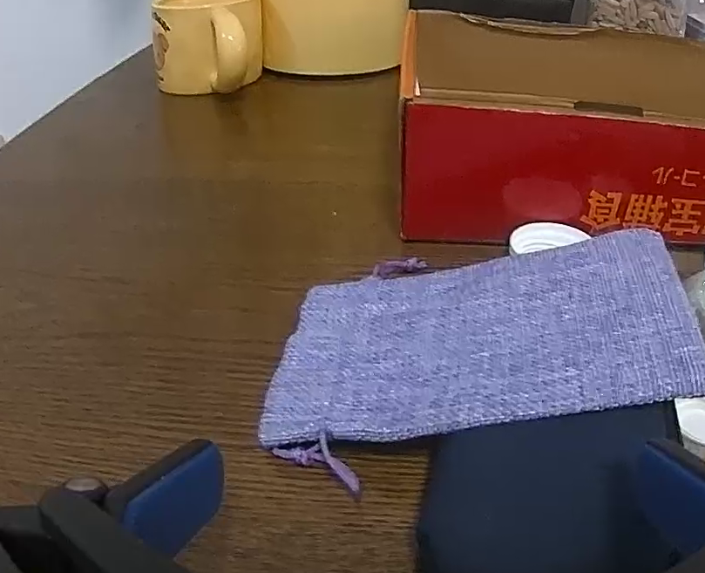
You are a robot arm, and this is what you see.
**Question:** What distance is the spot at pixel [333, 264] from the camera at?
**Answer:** 29.8 centimetres

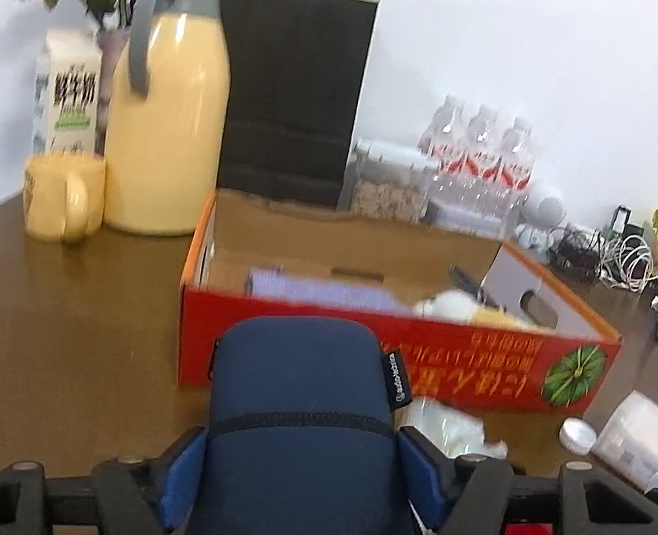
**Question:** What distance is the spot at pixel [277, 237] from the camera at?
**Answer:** 49.2 centimetres

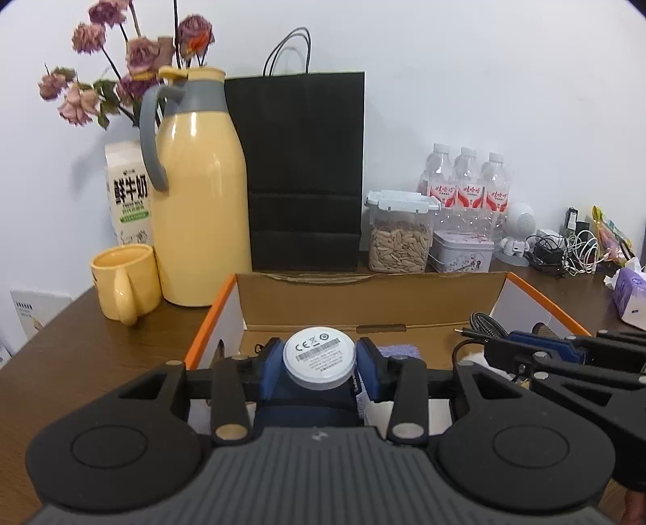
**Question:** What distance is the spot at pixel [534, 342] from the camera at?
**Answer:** 14.0 centimetres

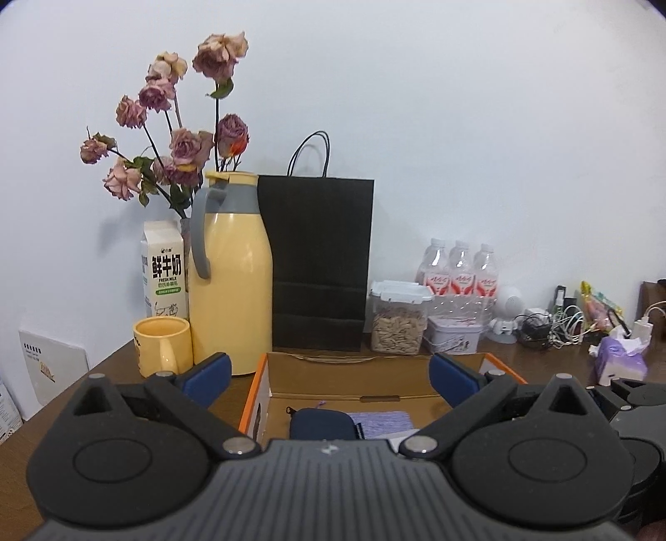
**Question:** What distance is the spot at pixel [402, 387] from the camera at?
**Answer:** 41.9 centimetres

